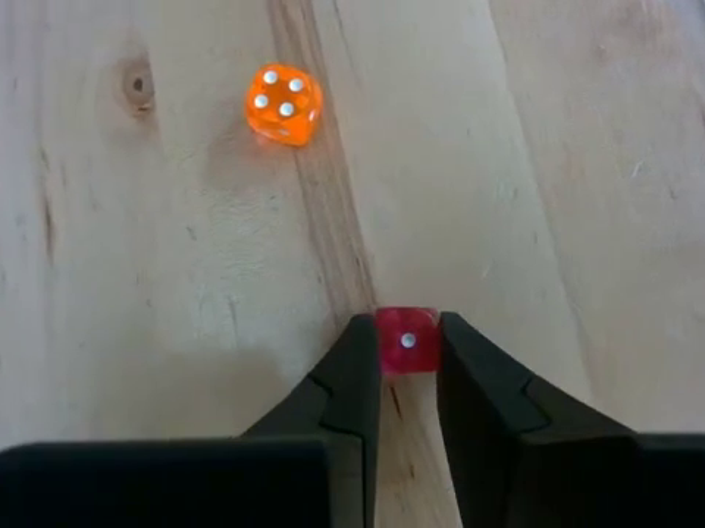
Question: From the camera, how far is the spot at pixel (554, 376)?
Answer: It's roughly 10.9 cm from the lens.

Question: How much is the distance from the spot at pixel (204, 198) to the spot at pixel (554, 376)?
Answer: They're about 9.4 cm apart.

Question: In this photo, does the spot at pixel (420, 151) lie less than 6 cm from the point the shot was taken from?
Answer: nope

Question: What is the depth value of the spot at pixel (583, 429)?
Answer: It's roughly 6.0 cm from the lens.

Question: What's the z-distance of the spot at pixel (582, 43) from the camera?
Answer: I'd estimate 11.7 cm.

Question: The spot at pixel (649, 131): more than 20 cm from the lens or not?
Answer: nope

